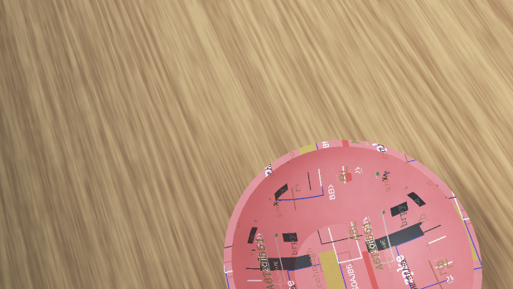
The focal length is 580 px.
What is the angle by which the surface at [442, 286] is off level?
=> 46 degrees
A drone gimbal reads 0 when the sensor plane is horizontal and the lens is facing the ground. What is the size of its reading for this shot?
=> 25 degrees
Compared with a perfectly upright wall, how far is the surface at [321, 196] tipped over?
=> 48 degrees
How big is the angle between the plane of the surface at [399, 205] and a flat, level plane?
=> 43 degrees
